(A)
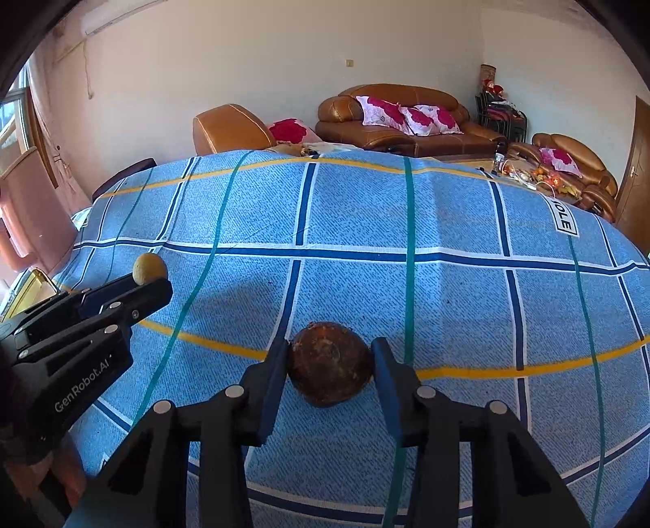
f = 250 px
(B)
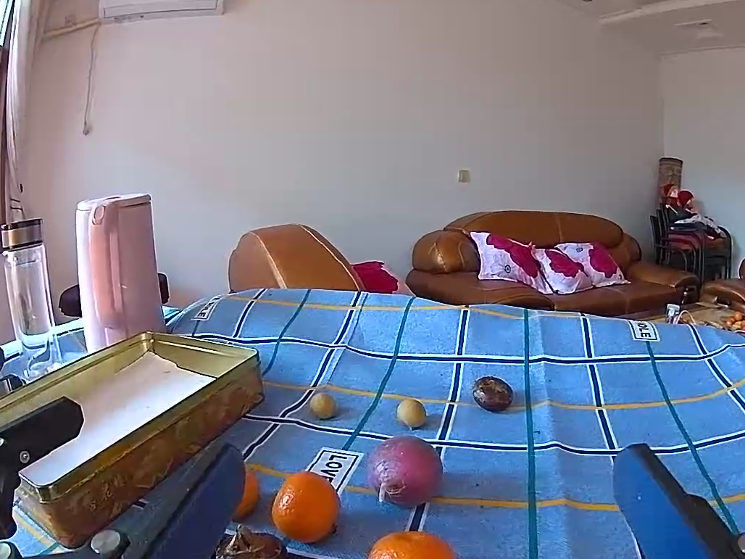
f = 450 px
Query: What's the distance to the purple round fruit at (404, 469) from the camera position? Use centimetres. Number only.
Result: 27.8
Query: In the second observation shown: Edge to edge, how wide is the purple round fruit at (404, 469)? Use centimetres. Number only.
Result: 5.0
